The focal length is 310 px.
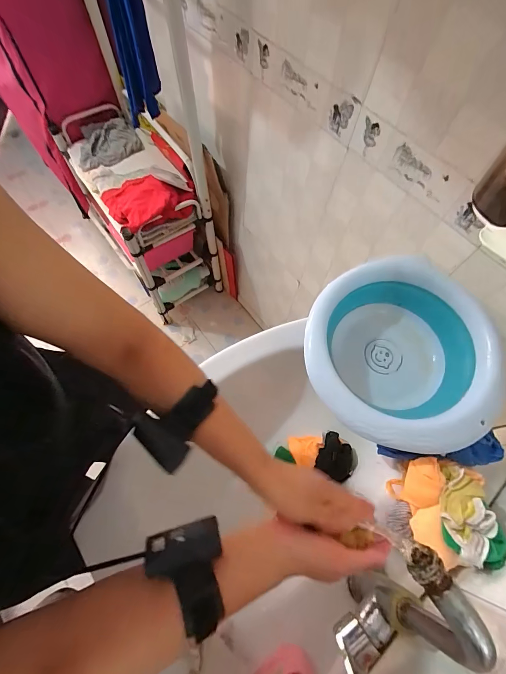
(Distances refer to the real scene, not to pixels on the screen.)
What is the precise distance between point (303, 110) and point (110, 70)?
33.31 inches

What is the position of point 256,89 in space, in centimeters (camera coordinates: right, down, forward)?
(0.8, -55.9, 69.0)

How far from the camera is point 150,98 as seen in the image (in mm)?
733

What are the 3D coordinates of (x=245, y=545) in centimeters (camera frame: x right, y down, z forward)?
(-0.8, 22.1, 32.4)

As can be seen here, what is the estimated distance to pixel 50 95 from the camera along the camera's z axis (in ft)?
3.289

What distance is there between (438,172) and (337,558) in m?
0.560

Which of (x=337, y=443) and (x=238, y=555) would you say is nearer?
(x=238, y=555)

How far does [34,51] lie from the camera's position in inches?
35.78

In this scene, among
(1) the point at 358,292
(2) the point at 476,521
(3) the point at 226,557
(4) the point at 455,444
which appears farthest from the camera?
(1) the point at 358,292

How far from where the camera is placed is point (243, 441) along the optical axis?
0.347m

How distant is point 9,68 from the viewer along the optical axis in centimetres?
95.0

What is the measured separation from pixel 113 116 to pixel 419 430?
1381 millimetres

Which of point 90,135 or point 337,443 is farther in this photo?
point 90,135

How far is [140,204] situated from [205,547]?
0.899 metres

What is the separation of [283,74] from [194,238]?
0.629 metres

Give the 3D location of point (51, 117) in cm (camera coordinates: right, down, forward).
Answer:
(-69.2, -75.4, 104.9)

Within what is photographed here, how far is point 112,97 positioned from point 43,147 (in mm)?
336

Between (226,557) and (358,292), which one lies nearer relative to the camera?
(226,557)

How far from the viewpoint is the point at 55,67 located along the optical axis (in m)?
0.966

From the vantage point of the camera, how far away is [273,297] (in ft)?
3.868

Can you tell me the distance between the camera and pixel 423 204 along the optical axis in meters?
0.533

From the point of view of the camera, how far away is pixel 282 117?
0.675 meters

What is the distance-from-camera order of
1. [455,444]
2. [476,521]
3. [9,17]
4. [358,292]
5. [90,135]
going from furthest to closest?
1. [90,135]
2. [9,17]
3. [358,292]
4. [455,444]
5. [476,521]
